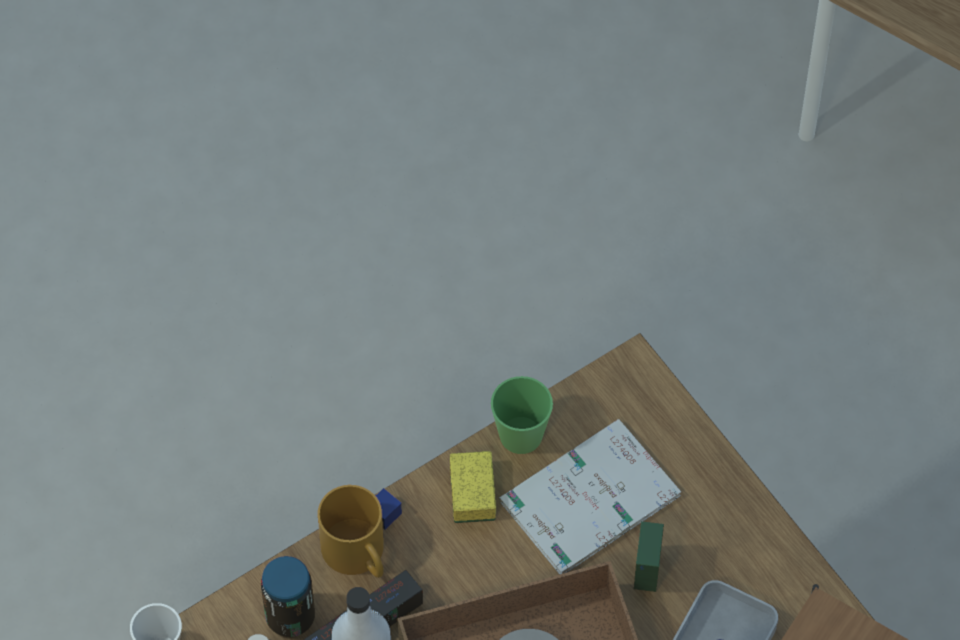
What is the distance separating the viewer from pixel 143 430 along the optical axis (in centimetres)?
543.1

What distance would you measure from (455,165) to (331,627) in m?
1.446

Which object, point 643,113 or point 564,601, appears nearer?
point 564,601

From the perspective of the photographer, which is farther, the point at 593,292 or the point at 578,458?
the point at 593,292

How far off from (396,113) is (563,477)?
4.367ft

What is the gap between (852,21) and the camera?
5.837 metres

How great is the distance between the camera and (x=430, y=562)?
4524mm

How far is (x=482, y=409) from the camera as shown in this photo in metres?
5.450

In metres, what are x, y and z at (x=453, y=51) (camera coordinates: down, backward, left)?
(-0.476, -5.806, 0.047)

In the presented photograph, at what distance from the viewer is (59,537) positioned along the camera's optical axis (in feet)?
17.500

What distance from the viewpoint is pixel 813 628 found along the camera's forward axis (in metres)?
4.139

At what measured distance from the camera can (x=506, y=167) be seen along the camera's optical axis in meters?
5.686

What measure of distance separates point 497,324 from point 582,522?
1035 mm

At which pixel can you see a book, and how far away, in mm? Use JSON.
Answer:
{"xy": [590, 497], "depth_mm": 4558}

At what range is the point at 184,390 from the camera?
5469mm

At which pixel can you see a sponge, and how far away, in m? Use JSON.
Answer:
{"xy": [472, 487], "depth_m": 4.536}

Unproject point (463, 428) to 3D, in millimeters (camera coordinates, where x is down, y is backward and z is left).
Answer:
(180, -5433, 27)

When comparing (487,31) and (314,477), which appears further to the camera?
(487,31)

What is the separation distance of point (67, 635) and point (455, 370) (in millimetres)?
787
